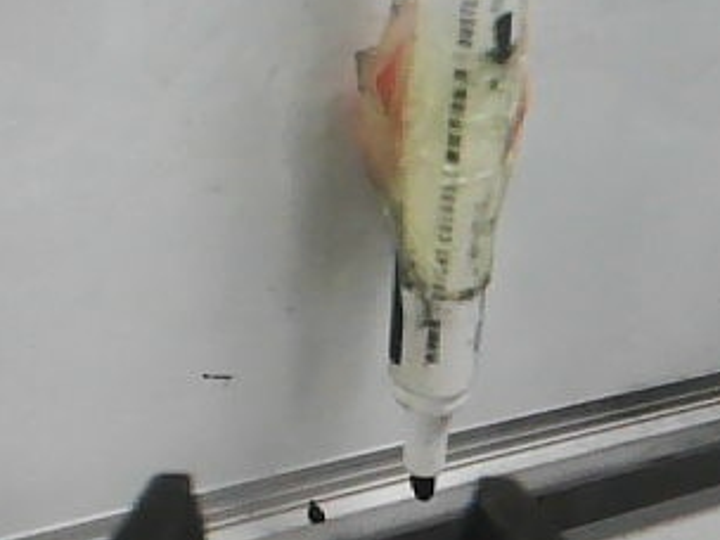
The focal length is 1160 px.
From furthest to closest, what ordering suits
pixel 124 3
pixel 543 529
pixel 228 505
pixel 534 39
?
pixel 228 505 → pixel 534 39 → pixel 124 3 → pixel 543 529

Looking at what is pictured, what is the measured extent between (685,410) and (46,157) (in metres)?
0.16

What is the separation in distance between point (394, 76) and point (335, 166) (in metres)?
0.02

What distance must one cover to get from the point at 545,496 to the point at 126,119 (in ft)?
0.44

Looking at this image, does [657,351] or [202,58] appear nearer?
[202,58]

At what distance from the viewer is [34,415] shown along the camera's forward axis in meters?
0.18

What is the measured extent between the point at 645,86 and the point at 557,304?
4.6cm

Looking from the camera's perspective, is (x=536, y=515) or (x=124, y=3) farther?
(x=124, y=3)

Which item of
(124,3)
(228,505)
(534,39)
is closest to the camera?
(124,3)

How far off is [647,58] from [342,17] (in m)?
0.06

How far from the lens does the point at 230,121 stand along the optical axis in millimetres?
173

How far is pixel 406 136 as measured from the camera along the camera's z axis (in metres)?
0.17

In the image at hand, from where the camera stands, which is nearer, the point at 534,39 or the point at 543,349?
the point at 534,39

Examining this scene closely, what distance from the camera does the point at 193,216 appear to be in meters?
0.18

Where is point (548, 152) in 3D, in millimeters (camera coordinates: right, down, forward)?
(33, -21, 206)

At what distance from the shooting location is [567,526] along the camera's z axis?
270 mm

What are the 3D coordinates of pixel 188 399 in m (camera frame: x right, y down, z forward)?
(-0.029, 0.022, 0.197)

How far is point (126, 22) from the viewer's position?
0.518ft

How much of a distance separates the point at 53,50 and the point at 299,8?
3.6 centimetres

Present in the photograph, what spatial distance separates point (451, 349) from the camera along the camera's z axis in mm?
183

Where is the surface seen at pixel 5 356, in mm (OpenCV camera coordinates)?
(-54, 13, 177)

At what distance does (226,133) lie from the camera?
0.569 feet

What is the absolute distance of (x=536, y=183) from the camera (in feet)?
0.69
